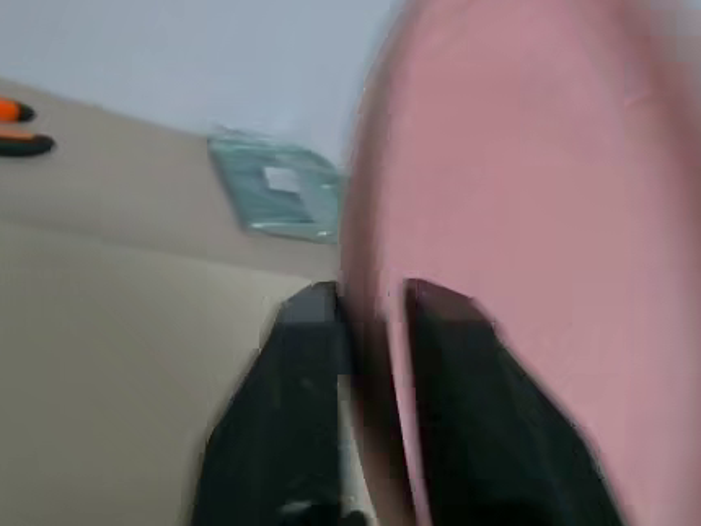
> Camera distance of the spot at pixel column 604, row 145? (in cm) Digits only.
19.0
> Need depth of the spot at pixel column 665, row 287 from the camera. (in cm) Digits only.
21.3
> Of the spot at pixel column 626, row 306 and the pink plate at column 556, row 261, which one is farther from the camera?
spot at pixel column 626, row 306
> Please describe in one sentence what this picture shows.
Two dark gripper fingers are positioned at the edge of a large, smooth pink object, with a translucent teal packet and part of an orange and black item lying on a pale surface behind.
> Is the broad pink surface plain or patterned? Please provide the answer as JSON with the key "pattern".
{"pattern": "plain"}
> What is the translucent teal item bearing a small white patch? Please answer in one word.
Packet
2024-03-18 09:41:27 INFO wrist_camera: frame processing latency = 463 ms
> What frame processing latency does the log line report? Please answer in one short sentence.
The reported frame processing latency is 463 ms.
